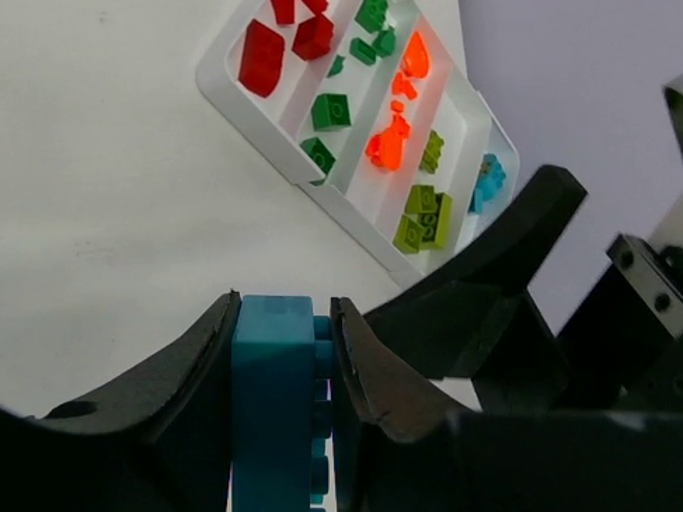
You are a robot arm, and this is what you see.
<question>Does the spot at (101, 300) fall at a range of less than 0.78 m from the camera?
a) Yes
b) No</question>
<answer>a</answer>
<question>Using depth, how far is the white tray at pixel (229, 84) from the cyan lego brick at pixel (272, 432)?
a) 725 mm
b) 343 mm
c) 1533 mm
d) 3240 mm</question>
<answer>b</answer>
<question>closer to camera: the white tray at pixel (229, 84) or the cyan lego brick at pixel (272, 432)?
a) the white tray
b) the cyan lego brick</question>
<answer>b</answer>
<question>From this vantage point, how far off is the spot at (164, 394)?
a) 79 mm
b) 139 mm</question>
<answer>a</answer>
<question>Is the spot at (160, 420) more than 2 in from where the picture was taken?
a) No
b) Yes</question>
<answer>b</answer>
